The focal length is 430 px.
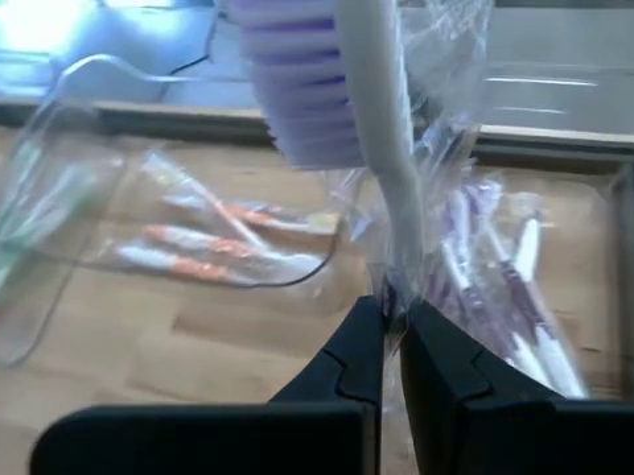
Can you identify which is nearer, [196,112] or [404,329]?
[404,329]

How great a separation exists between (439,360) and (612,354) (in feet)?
0.89

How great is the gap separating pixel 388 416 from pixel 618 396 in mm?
148

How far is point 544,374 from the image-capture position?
10.05 inches

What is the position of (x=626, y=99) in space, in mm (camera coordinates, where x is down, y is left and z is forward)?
(-444, -995, 1285)

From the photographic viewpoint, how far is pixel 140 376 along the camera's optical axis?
1.134ft

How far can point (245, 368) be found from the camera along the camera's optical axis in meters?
0.33

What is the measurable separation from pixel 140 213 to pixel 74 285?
0.09m

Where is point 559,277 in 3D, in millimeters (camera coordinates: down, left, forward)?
(29, -175, 294)

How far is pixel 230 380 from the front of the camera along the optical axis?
32.8 centimetres

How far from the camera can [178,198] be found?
39.1cm

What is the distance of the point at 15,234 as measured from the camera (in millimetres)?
404

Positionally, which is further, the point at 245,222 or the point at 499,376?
the point at 245,222

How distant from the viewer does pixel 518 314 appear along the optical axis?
0.27 metres

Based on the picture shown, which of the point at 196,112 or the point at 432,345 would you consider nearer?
the point at 432,345

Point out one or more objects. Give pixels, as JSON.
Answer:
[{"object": "clear crinkly wrapper", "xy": [441, 112]}]

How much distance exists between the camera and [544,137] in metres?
0.33

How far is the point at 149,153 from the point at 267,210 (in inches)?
4.70
